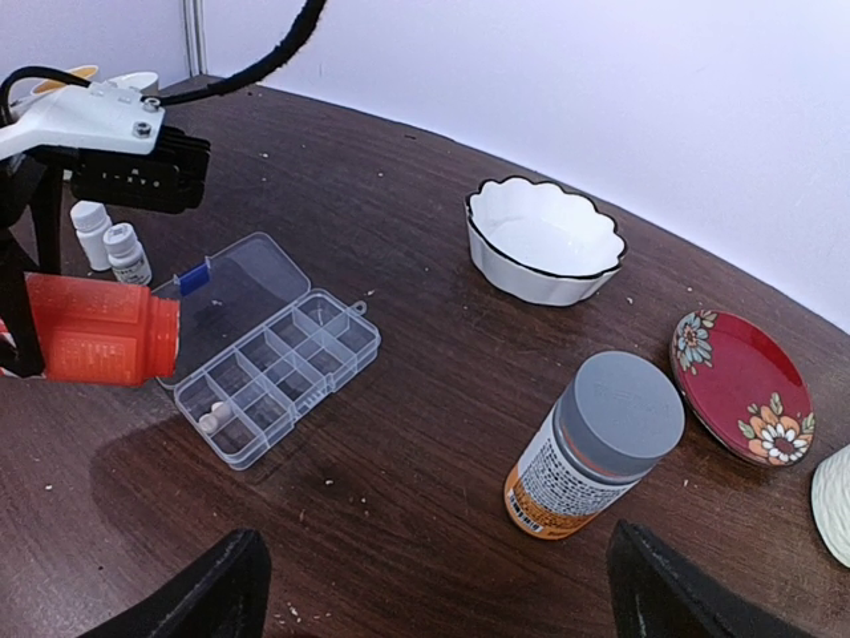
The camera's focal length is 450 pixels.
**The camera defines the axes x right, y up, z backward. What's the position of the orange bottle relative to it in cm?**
[-15.0, -0.8, -17.2]

